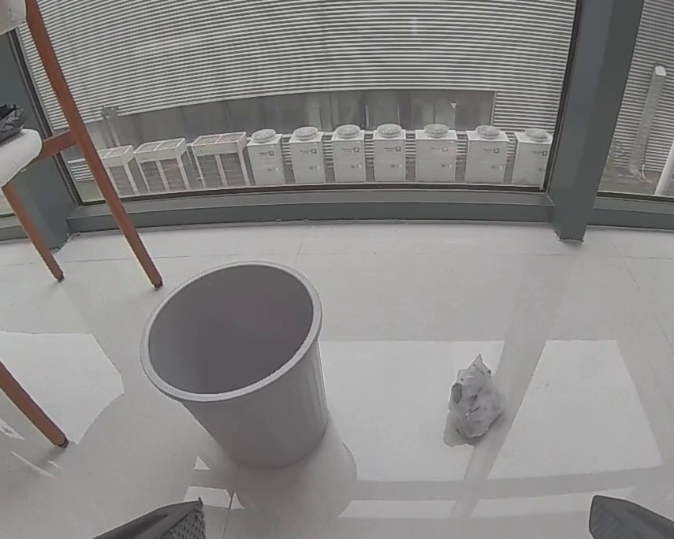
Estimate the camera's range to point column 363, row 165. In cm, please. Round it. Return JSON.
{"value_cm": 103}
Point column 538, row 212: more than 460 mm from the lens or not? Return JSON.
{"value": true}
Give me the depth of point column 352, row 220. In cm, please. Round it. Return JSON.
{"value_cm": 104}
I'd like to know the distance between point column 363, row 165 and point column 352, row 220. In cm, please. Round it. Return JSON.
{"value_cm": 14}
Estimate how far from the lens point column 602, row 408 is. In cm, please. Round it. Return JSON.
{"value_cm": 55}
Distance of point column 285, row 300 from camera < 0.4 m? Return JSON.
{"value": false}
